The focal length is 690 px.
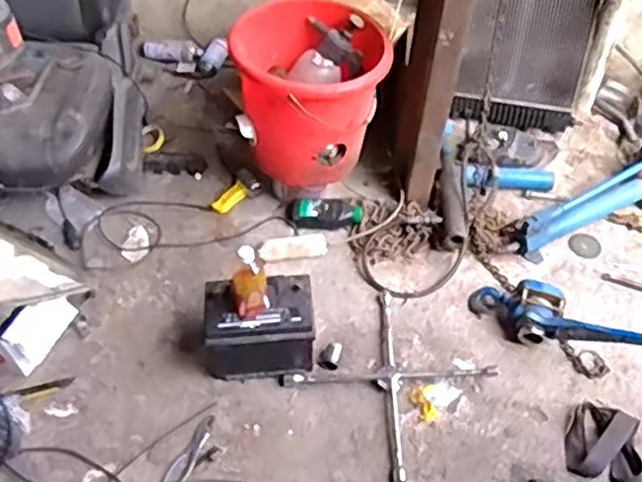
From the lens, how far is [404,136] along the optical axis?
83.73 inches

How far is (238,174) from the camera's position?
209.2cm

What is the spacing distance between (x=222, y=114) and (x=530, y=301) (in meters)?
1.215

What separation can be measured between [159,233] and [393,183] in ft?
2.319

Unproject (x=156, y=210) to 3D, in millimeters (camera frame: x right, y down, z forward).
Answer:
(-478, -87, 2051)

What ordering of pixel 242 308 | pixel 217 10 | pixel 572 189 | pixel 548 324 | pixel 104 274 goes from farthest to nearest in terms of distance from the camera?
1. pixel 217 10
2. pixel 572 189
3. pixel 104 274
4. pixel 548 324
5. pixel 242 308

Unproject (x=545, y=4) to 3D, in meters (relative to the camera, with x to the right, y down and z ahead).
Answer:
(0.653, -0.683, 2.027)

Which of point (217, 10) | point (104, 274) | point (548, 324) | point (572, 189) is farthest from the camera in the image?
point (217, 10)

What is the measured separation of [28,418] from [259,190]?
0.868 m

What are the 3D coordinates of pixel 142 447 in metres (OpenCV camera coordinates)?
(-0.401, 0.464, 1.556)

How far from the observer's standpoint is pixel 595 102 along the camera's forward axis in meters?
2.265

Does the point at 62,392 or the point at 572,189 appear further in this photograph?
the point at 572,189

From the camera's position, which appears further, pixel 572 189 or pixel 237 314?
pixel 572 189

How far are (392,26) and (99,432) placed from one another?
1.371 metres

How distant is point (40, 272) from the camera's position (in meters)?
1.540

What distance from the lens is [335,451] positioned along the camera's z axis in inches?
60.73

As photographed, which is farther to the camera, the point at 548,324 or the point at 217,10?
the point at 217,10

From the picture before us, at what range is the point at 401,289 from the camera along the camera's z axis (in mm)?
1846

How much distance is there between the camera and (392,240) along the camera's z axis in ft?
6.335

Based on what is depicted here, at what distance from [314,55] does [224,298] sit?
0.656 metres

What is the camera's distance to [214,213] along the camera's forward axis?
204.5cm

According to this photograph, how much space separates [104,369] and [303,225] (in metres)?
0.643

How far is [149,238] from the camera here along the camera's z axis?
6.442 ft
